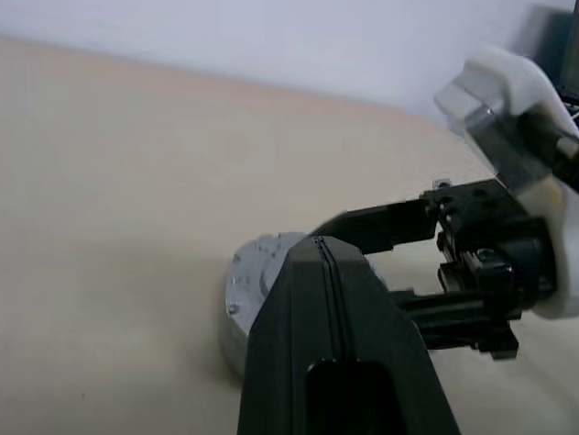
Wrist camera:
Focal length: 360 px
How far does the camera sit from the spot at (344, 255)? I need it in cm. Leave out the unit. 8.0
If you measured from the camera, how much farther would the spot at (546, 39) be than the housing at (235, 314)? I need it in cm. Leave out the unit. 67.7
Which would the camera see as farther away: the spot at (484, 265) or the spot at (360, 236)? spot at (360, 236)
Quick check: how far is the housing at (235, 314) from the spot at (529, 117)? I need it in cm. Leave out the unit. 13.6
How do the spot at (529, 117) and the spot at (89, 335) compare, which is closer to the camera? spot at (529, 117)
